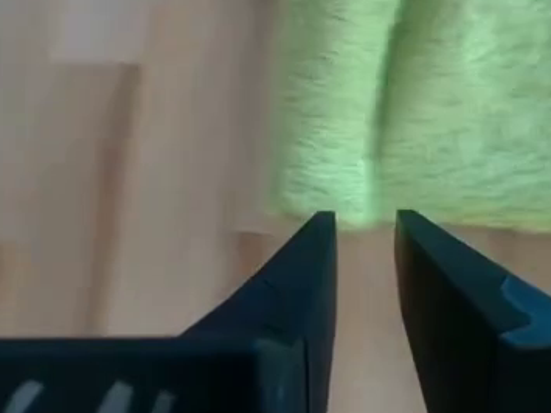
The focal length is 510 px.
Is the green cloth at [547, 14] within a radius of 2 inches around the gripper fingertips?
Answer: no
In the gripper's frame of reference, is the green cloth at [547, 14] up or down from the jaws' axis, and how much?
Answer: up 1.6 inches
